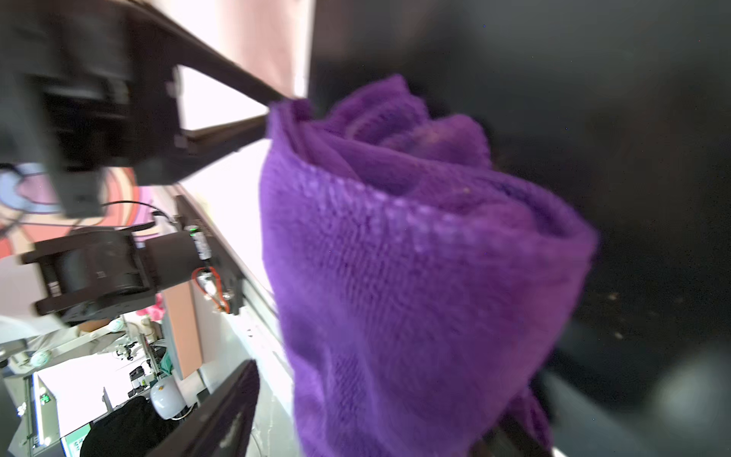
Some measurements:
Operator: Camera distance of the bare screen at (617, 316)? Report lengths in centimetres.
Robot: about 8.3 centimetres
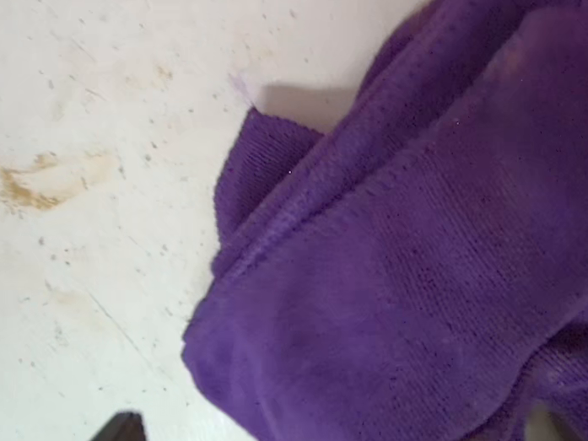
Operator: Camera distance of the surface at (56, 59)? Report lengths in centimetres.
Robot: about 24.8 centimetres
